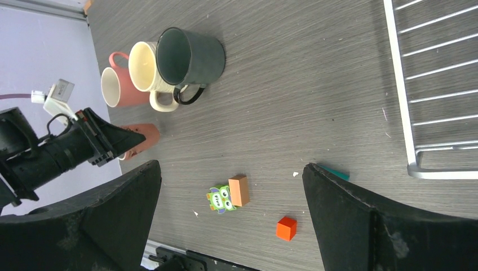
The lateral offset of the dish rack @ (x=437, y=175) from the gripper fingertips is 17 centimetres right.
The lateral offset of the small pink mug @ (x=122, y=95) from the gripper fingertips is 22 centimetres left.
In the pointing direction, the distance still to close between the jaws and the small pink mug @ (x=122, y=95) is 30 centimetres.
